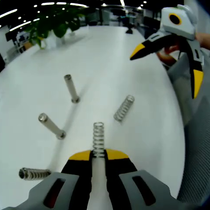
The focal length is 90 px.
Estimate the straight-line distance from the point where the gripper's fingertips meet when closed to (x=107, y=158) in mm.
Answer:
31

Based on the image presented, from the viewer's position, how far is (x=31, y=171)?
56mm

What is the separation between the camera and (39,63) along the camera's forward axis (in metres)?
0.30

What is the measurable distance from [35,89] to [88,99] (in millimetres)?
159

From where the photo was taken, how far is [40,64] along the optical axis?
0.958 ft

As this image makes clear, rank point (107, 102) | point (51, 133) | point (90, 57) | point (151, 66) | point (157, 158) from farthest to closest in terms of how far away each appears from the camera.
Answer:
1. point (90, 57)
2. point (151, 66)
3. point (107, 102)
4. point (51, 133)
5. point (157, 158)

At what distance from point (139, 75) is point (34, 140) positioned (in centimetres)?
27.9

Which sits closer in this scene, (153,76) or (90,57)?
(153,76)

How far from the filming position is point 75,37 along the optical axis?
544 mm

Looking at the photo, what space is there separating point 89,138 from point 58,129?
0.156 feet

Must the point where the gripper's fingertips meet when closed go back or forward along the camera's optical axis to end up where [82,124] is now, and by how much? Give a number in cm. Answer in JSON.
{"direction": "forward", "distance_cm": 3.1}

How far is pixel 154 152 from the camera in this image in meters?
0.12

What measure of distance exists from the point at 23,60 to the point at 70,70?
1.777 feet

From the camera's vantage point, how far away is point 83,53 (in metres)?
0.32

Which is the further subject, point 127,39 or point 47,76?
point 127,39

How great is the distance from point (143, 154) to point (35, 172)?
0.478 ft

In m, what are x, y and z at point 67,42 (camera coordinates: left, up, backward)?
(0.229, 0.414, -0.471)

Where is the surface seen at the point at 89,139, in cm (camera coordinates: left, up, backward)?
(2.3, -5.2, -13.0)

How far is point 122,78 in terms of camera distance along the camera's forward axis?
8.53 inches

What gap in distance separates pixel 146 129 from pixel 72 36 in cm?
81.4

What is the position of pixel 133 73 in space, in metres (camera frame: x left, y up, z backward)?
(-0.079, 0.085, -0.232)

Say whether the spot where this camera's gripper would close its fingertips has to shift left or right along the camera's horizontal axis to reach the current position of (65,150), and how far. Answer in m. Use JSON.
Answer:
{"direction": "left", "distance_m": 0.049}

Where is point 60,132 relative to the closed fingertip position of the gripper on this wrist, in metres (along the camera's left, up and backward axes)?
(0.057, 0.020, -0.008)

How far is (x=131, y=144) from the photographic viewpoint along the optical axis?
0.413 feet

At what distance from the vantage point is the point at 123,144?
12.6 centimetres

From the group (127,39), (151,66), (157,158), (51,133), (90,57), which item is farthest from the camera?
(127,39)

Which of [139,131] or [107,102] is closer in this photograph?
[139,131]
